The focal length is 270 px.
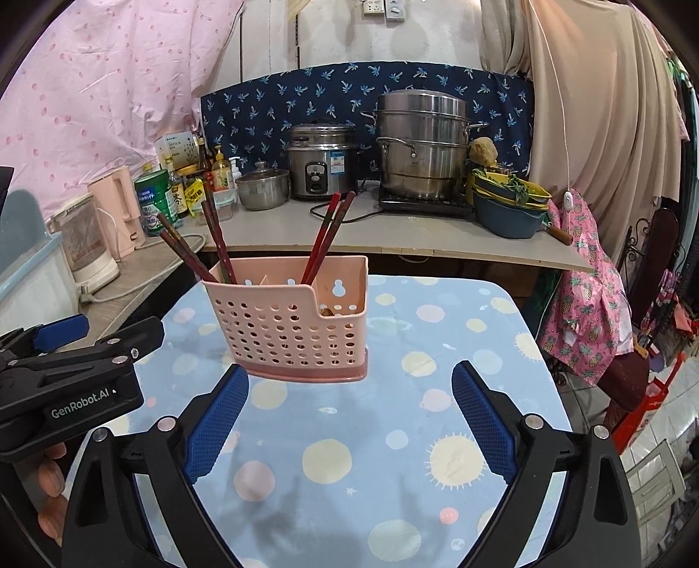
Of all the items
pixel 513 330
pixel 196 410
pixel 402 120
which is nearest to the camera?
pixel 196 410

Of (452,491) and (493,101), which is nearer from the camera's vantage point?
(452,491)

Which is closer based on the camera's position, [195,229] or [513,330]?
[513,330]

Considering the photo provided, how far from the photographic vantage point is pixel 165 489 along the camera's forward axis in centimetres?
4.0

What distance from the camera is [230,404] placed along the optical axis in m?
0.087

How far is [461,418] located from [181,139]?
131.7cm

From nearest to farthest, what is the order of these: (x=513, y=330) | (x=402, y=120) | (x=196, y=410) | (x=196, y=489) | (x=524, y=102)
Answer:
(x=196, y=410) < (x=196, y=489) < (x=513, y=330) < (x=402, y=120) < (x=524, y=102)

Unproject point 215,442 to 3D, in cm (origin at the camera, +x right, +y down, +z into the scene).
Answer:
(-4.5, 4.9, 7.2)

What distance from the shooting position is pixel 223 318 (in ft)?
0.976

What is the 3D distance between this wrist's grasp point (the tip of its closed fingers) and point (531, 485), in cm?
9.9

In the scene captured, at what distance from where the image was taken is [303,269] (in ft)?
1.038

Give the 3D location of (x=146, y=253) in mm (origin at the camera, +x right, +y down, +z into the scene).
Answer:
(-532, -105, 551)

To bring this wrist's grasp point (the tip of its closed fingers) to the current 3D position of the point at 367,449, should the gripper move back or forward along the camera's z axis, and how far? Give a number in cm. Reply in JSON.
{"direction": "forward", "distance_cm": 12.4}

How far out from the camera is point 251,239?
634mm

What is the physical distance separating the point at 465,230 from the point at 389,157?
293 mm

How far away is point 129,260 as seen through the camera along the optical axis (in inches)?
20.76

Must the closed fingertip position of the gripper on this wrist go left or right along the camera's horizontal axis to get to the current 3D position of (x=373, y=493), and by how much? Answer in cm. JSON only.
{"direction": "right", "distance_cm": 2.1}

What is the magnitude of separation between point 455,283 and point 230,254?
53.5 centimetres

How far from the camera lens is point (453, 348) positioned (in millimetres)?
366

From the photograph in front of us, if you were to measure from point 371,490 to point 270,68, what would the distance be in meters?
1.411

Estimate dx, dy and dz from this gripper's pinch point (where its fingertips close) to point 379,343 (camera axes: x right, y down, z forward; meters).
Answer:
(0.039, 0.036, 0.256)

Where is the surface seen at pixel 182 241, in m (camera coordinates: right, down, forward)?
(-0.180, -0.056, 0.245)

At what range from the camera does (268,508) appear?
196 millimetres

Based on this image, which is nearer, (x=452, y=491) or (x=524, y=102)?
(x=452, y=491)

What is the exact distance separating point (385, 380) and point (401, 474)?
0.415 ft

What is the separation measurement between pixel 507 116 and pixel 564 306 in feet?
2.353

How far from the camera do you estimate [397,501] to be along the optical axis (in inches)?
7.99
